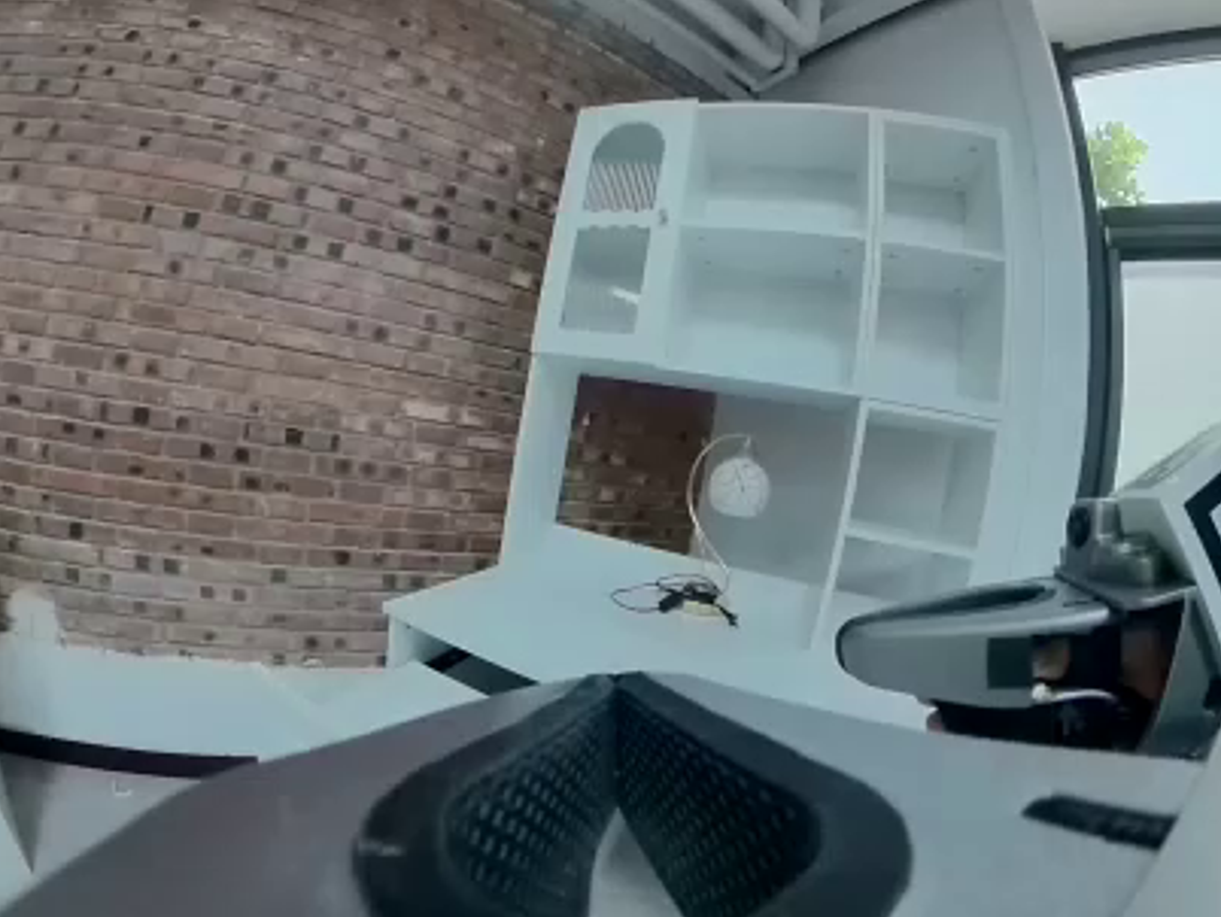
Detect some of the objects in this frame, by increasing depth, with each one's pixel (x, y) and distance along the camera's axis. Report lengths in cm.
white desk: [545, 614]; 84.0 cm
white desk lamp: [739, 487]; 94.7 cm
black cable: [678, 590]; 103.5 cm
white hutch shelf: [839, 277]; 103.8 cm

